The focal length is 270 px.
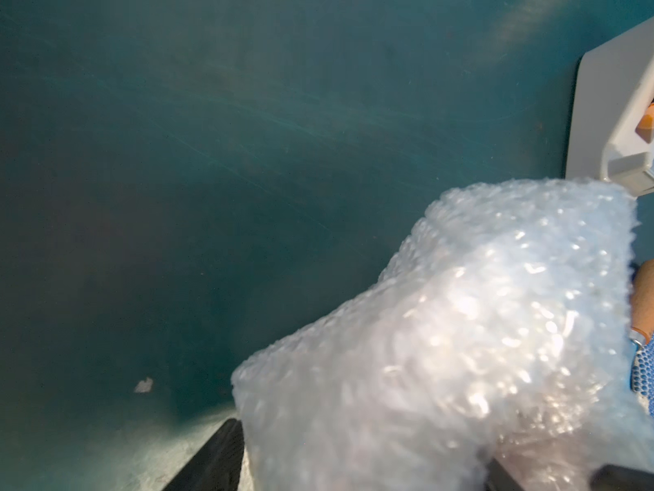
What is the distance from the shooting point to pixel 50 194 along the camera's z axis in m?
0.107

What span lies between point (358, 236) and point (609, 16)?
0.293m

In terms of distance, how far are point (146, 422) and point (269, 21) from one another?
0.566ft

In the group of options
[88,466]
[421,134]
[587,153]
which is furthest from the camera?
[587,153]

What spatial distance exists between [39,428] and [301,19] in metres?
0.192

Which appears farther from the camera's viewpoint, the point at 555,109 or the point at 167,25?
the point at 555,109

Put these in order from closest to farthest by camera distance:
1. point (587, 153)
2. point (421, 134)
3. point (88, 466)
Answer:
point (88, 466) → point (421, 134) → point (587, 153)

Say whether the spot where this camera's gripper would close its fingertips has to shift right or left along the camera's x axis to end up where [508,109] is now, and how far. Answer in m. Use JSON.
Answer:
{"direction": "right", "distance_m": 0.117}

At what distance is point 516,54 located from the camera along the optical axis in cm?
18.5

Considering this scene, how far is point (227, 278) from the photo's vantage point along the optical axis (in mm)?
124

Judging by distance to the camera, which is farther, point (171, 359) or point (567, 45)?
point (567, 45)

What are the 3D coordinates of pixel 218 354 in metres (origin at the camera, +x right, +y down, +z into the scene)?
(-0.047, 0.045, 0.122)

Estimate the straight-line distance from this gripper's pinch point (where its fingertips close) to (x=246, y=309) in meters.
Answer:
0.059

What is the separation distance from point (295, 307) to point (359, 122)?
9.6 cm

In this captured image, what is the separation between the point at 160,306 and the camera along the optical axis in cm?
11.6

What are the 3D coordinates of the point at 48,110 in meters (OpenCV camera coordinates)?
(-0.102, -0.046, 0.108)

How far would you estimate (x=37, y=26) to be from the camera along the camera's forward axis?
0.354 ft

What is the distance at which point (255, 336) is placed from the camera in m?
0.127

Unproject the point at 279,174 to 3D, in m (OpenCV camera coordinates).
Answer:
(-0.022, -0.031, 0.132)

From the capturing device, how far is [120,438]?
0.360 ft

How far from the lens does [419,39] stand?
6.29 inches

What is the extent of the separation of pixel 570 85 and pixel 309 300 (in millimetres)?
251

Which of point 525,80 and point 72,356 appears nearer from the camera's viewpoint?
point 72,356

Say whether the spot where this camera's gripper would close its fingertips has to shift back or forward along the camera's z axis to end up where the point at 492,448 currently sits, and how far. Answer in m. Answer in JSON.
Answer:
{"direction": "back", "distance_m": 0.035}

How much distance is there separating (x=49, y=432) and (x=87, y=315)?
0.040 metres

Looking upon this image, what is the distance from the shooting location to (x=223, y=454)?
3.15 inches

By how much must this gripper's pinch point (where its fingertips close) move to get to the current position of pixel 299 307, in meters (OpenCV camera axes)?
(-0.018, -0.025, 0.040)
